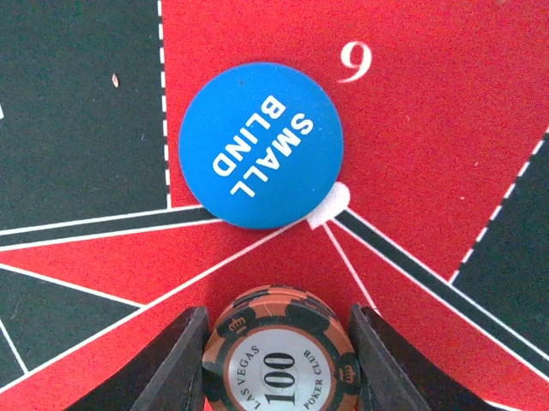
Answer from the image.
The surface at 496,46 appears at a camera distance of 0.099 m.
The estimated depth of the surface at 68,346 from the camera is 0.103 m.
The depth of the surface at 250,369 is 0.084 m.
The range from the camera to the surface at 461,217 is 0.099 m.
